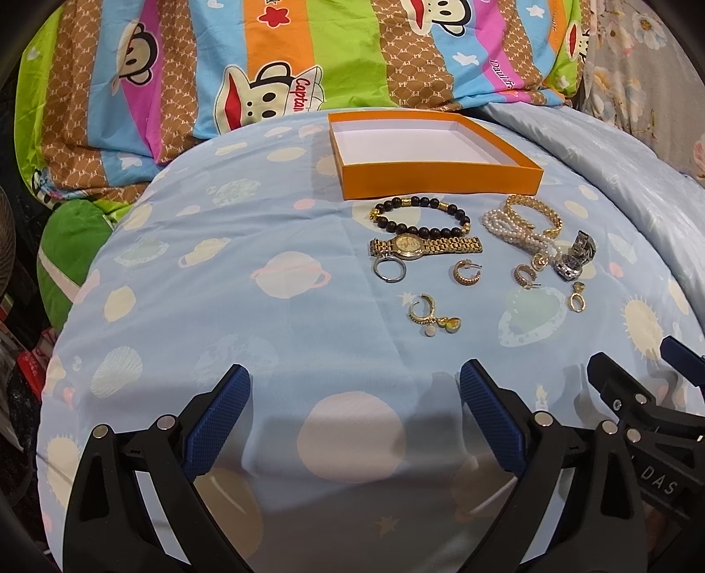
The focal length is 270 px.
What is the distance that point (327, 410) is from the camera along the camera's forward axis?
114 mm

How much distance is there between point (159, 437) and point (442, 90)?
0.627m

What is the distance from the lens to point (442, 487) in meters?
0.088

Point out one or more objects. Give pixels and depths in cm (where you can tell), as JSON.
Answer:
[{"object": "gold watch", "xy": [423, 245], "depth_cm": 17.6}, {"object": "orange box", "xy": [434, 176], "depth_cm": 21.0}, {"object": "black bead bracelet", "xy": [419, 214]}, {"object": "charm earring", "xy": [430, 315], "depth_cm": 14.4}, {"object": "blue planet-print cover", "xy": [282, 273], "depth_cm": 16.9}]

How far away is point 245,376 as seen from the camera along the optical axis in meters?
0.111

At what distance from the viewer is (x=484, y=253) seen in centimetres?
17.4

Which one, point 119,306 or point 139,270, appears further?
point 139,270

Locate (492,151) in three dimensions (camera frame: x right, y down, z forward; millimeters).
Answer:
(181, -174, 285)

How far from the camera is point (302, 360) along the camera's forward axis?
13.1 cm

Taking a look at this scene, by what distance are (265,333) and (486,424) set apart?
0.117 meters

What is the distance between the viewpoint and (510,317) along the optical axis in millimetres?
140

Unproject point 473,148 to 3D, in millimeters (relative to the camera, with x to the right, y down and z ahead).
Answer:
(164, -187, 308)

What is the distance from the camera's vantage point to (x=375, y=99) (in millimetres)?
423

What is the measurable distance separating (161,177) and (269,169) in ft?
0.664

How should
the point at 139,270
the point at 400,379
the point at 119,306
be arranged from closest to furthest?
the point at 400,379
the point at 119,306
the point at 139,270

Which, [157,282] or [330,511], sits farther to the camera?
[157,282]

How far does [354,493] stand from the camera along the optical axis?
0.089 metres

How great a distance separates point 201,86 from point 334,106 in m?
0.280
